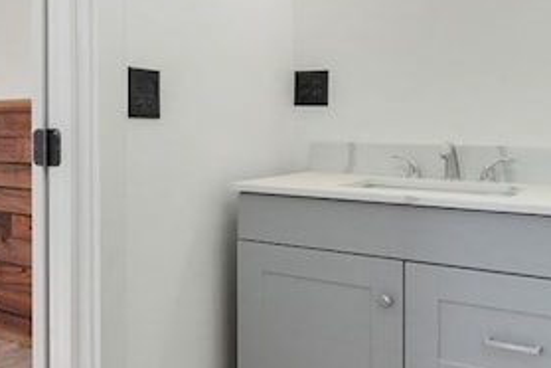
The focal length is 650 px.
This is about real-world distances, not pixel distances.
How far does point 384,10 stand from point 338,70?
0.83 feet

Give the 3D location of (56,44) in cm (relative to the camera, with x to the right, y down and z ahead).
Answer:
(-52, -33, 145)

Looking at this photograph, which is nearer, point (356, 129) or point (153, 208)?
point (153, 208)

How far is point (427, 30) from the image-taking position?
2.21 metres

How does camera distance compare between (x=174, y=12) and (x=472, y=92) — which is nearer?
(x=174, y=12)

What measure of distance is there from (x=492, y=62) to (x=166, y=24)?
3.44ft

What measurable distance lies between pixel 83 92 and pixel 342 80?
1141 millimetres

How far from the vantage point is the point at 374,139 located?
2322mm

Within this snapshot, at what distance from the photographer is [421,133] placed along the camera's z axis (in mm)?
2253

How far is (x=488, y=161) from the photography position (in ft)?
7.05

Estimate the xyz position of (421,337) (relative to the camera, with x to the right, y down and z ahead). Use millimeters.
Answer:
(345, 367, 1726)

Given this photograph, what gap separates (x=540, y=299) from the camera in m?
1.60

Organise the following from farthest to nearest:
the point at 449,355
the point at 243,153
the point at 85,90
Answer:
the point at 243,153, the point at 449,355, the point at 85,90

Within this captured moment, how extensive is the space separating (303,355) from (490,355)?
47cm

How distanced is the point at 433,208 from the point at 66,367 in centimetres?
96

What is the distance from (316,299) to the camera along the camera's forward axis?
185cm

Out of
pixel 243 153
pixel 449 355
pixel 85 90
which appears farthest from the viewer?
pixel 243 153

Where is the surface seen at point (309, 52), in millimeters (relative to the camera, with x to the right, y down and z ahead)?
(118, -484, 2393)

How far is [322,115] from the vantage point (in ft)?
7.84

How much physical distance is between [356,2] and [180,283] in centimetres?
116

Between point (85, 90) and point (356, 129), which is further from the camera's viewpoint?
point (356, 129)

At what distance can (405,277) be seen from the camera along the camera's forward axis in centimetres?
173

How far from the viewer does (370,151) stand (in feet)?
7.60
